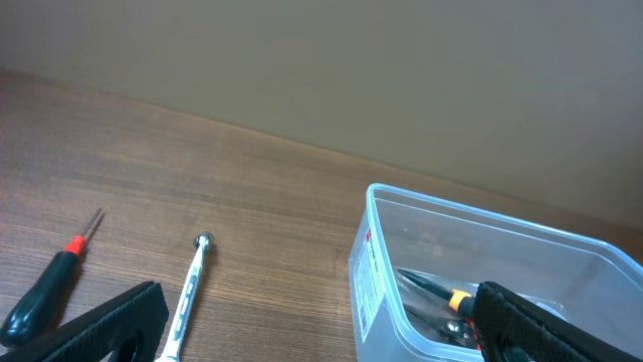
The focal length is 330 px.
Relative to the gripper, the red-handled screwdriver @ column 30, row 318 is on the left.
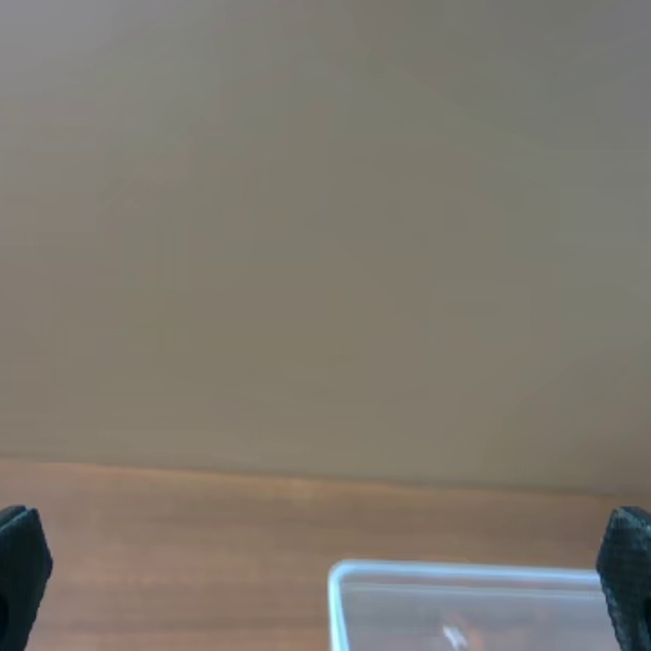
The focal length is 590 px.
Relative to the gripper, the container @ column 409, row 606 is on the right.
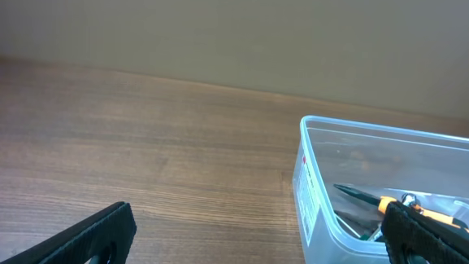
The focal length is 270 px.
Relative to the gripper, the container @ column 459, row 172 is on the right.
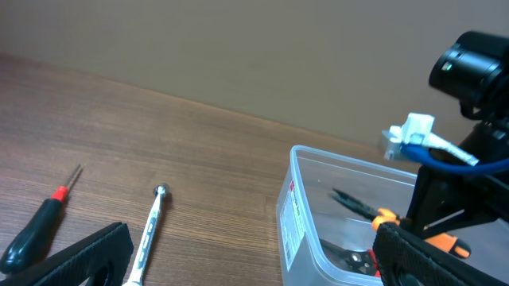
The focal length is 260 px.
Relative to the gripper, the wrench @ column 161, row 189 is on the left.
